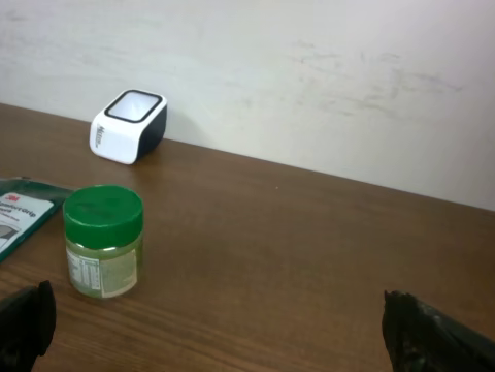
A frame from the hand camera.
Query: Which way should the smooth green lid slide to reach the farther side edge of the photo, left or right?
Options: left | right
Result: right
Query: Suppose the picture is rotated 270 degrees counterclockwise. Is the smooth green lid then in the bottom or top half?
Options: bottom | top
Result: top
